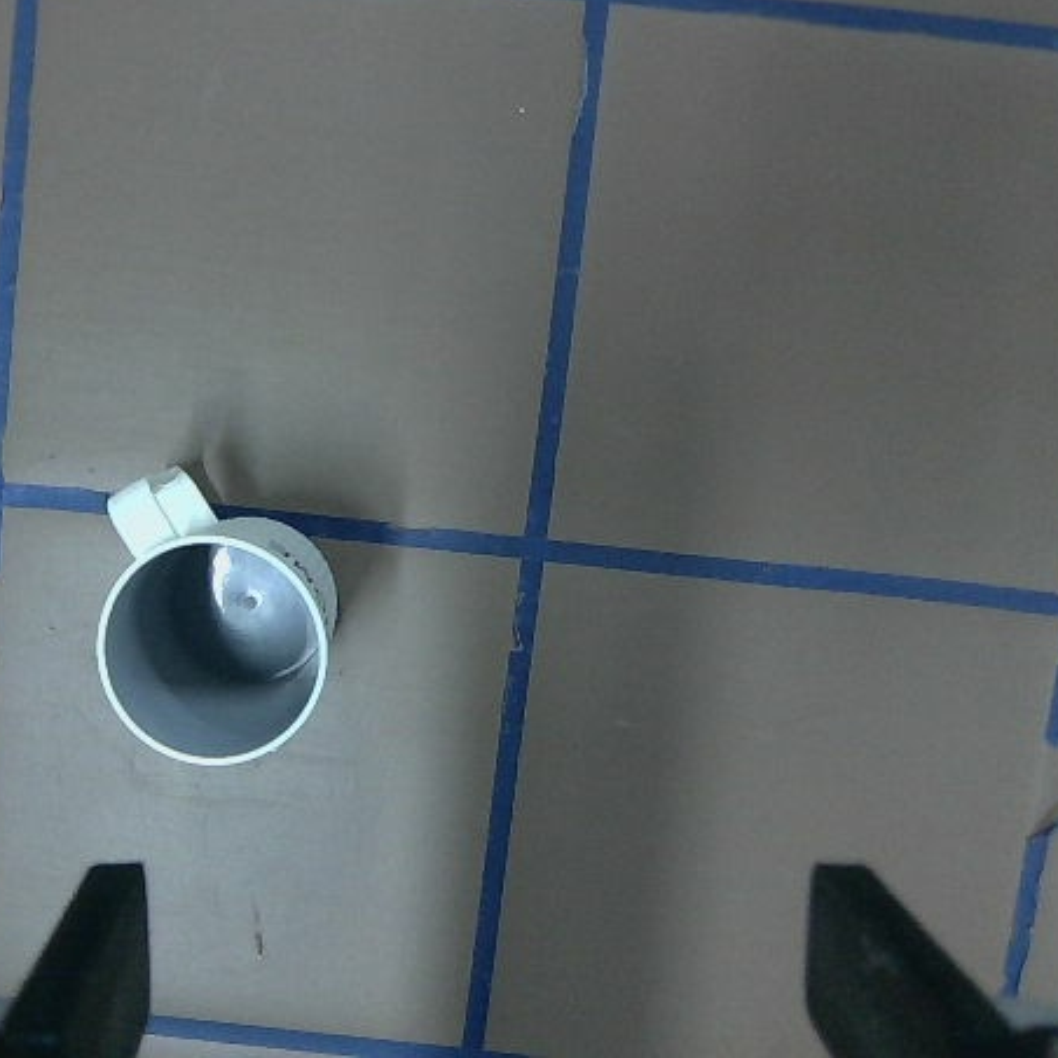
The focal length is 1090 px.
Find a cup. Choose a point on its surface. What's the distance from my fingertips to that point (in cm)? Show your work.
Where the fingertips would meet: pixel (469, 889), depth ≈ 16.0 cm
Cup: pixel (221, 614), depth ≈ 47.9 cm
Forward = object depth − fingertip depth = 47.9 − 16.0 = 31.9 cm
Right of the fingertips ≈ -8.5 cm
Down from the fingertips ≈ -0.7 cm
Distance = √(forward² + right² + down²) = √(31.9² + (-8.5)² + (-0.7)²) = 33.0 cm
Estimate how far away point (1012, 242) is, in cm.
46.2
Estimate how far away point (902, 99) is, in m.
0.457
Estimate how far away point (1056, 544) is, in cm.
47.3
